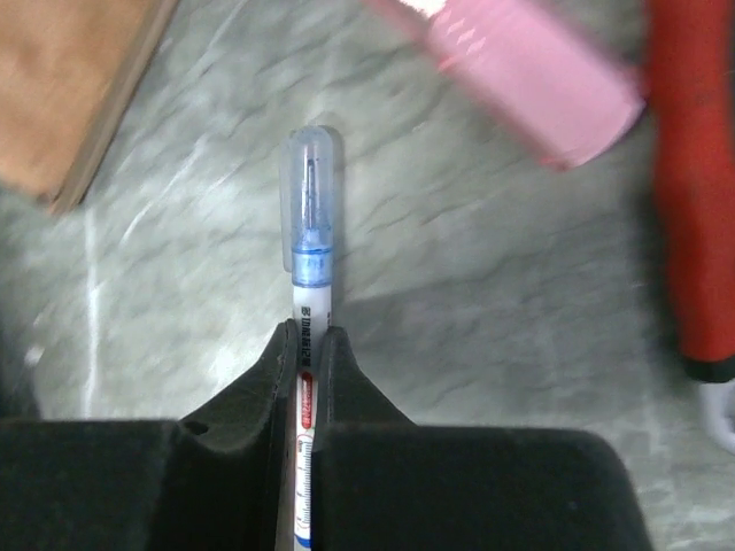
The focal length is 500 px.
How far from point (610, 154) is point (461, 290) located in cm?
5.1

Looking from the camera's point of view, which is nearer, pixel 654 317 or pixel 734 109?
pixel 734 109

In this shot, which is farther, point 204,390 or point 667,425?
point 204,390

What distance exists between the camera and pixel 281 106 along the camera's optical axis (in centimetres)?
13.9

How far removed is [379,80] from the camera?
133 millimetres

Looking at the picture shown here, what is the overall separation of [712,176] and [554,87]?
39 millimetres

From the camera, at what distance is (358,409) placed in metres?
0.084

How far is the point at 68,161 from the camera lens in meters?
0.140

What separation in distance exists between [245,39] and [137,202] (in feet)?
0.200

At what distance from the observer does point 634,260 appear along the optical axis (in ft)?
0.440

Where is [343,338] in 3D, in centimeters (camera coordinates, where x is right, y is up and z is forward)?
(-0.6, -1.6, 12.9)

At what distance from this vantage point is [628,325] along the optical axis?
0.139 m

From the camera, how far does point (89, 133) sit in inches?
5.47

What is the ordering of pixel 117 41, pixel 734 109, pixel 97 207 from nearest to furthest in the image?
pixel 734 109, pixel 117 41, pixel 97 207

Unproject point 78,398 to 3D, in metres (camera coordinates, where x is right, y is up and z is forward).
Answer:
(-0.109, -0.047, 0.180)

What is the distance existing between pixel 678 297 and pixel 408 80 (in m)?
0.087

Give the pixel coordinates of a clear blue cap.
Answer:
[310, 218]

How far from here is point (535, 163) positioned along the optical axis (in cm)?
13.2
